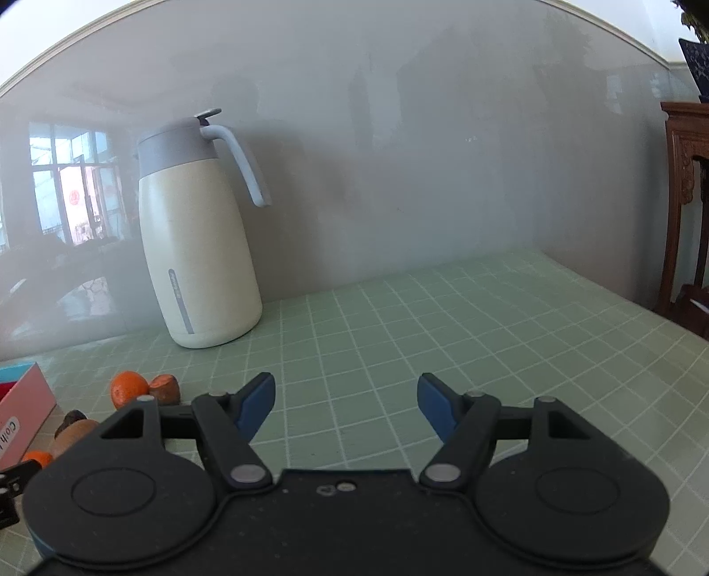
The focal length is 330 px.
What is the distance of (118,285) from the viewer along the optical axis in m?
0.429

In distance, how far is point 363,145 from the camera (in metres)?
0.424

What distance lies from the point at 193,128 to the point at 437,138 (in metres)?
0.334

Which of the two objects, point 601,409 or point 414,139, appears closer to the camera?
point 601,409

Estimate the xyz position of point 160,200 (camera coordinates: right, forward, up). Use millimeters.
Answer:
(-196, 295, 106)

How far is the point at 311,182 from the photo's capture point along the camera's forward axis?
0.431 meters

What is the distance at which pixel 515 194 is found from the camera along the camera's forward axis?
0.483 meters

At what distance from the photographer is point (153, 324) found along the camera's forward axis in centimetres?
45.9

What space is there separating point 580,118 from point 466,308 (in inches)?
19.57

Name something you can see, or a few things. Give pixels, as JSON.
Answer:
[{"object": "wooden chair", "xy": [687, 213]}]

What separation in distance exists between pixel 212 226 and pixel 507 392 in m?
0.313

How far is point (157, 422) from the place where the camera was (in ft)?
0.231

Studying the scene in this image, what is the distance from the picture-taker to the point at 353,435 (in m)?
0.209

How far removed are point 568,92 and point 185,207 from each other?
67.2 cm

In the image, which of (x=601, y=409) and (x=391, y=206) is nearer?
(x=601, y=409)

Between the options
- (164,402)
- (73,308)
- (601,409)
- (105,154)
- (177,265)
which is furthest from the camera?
(73,308)

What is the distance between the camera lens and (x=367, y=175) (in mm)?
439

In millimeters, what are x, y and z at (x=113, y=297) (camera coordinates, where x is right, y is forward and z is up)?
(-374, 433, 8)
